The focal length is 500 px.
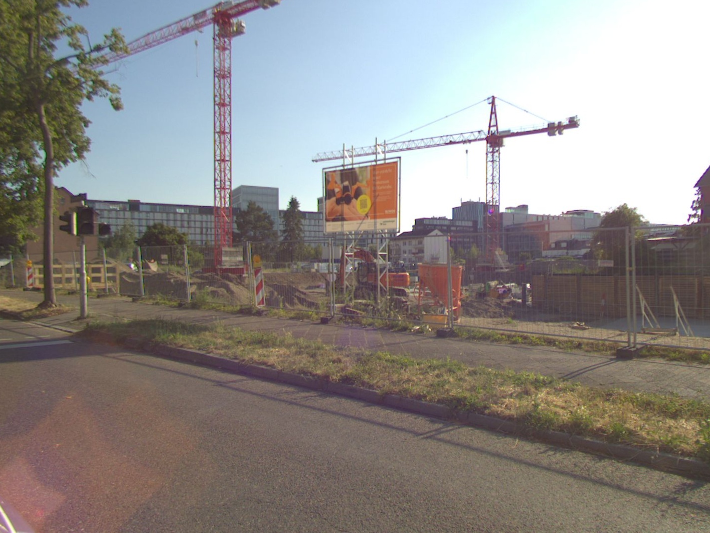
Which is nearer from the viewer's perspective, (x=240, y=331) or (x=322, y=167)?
(x=240, y=331)

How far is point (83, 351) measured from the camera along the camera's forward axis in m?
9.98

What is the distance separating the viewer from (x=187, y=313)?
577 inches

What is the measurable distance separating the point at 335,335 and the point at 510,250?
3.76m

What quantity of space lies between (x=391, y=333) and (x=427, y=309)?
264 cm

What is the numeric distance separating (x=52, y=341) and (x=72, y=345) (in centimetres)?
85

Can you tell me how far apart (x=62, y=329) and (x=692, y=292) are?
129ft

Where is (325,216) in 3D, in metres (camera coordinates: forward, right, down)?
(16.09, -0.89, -1.55)

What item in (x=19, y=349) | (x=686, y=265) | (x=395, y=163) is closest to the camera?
(x=19, y=349)

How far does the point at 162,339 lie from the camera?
9.94 m

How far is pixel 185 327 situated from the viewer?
37.4ft

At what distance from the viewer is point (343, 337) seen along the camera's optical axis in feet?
32.4

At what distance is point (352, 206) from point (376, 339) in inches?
265

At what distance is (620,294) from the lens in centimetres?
3886

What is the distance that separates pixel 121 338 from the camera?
10840mm

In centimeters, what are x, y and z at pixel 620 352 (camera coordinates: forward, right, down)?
(724, 402, 127)

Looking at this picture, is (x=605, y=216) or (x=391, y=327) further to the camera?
(x=605, y=216)

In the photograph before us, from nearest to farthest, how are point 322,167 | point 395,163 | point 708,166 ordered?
1. point 395,163
2. point 322,167
3. point 708,166

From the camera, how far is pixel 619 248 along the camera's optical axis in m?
39.5

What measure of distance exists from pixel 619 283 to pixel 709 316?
6.65 meters

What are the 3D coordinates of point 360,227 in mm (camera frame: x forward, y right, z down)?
(15104, 207, -1137)

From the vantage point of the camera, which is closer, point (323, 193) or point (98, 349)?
point (98, 349)

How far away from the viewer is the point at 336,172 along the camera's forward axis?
15.7 metres
